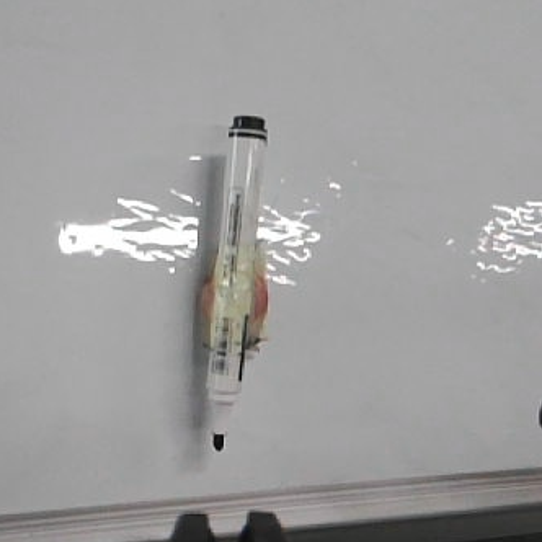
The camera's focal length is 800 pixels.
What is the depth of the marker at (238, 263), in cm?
33.4
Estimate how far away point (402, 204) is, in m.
0.359
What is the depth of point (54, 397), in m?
0.327
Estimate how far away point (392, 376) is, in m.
0.368
